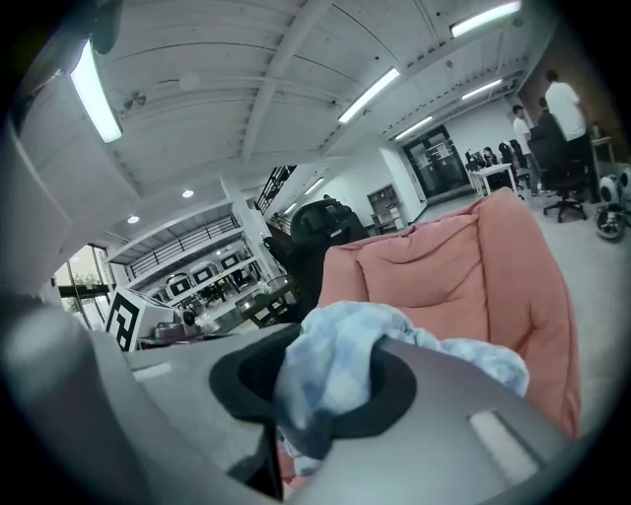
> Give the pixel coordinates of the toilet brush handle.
This photo doesn't show any toilet brush handle.
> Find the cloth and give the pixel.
[331, 361]
